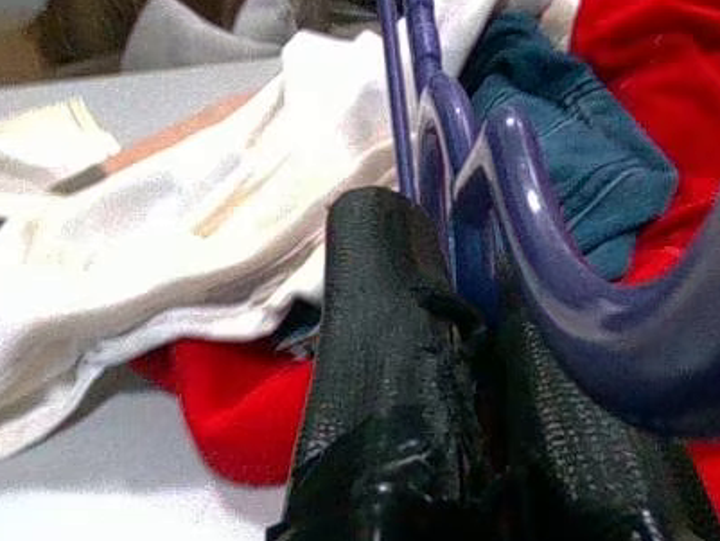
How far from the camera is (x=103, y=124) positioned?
65.0cm

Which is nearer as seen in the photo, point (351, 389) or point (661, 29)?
point (351, 389)

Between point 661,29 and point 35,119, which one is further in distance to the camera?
point 35,119

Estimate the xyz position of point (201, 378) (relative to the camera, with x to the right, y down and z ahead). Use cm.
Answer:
(-5.8, 3.9, 27.8)

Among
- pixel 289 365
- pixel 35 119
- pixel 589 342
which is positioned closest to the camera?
pixel 589 342

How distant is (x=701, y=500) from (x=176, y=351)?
0.806 ft

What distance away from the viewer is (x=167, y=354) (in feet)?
1.004

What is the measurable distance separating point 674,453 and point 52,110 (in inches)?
24.61

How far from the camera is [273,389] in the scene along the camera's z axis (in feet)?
0.850

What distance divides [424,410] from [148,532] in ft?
0.746

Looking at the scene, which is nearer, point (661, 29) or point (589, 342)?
point (589, 342)

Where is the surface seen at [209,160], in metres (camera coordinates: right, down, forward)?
(-0.065, -0.048, 0.316)

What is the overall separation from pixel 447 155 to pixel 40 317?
0.740ft

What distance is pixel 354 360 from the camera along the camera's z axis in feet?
0.214

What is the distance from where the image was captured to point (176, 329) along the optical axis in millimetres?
284

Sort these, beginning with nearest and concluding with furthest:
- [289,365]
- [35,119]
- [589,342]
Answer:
[589,342]
[289,365]
[35,119]

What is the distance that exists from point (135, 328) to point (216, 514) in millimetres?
77

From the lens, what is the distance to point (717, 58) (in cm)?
29.4

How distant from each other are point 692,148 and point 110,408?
0.264 meters

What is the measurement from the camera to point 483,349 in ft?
0.245

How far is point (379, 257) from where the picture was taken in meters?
0.076

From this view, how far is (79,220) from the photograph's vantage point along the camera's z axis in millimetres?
314

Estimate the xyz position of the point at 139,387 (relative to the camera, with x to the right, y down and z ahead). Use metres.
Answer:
(-0.095, 0.050, 0.326)
